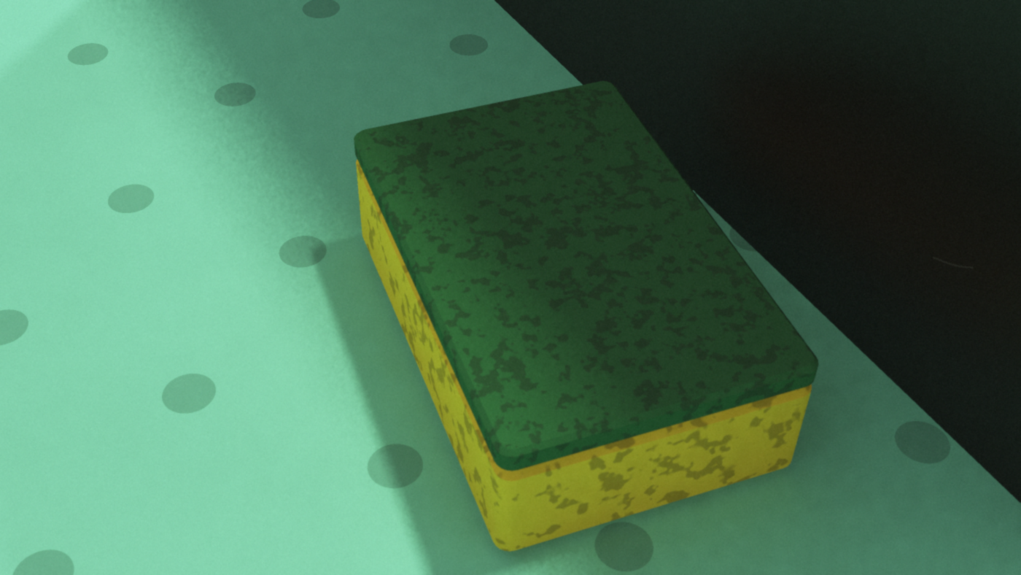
Query: Please tell me whether point (707, 192) or point (946, 101) is farther from the camera.
Result: point (707, 192)
Query: Could you tell me how far apart point (682, 376) and the sponge @ (576, 312) really are? (Unit: centimeters)
Result: 2.6 cm
Query: Q: distance between point (443, 525) and point (992, 374)? (Unit: centimeters)
Result: 11.4 cm
Query: How far does the camera sit from the sponge @ (576, 312)? (Unit: centimeters)
Result: 24.4 cm
